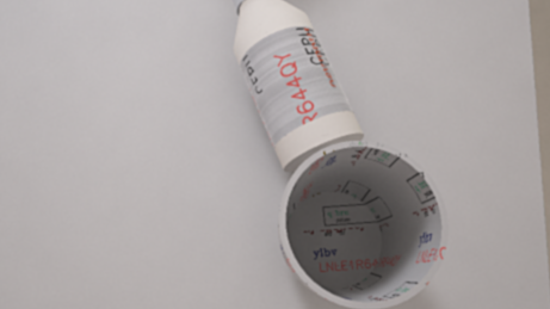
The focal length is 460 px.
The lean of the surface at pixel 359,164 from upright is 3 deg.
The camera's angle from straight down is 16 deg.
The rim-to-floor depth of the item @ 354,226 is 3.4 in.
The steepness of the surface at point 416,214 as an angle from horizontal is 87 deg.
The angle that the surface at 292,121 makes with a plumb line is 57 deg.
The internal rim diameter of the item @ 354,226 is 2.9 in.
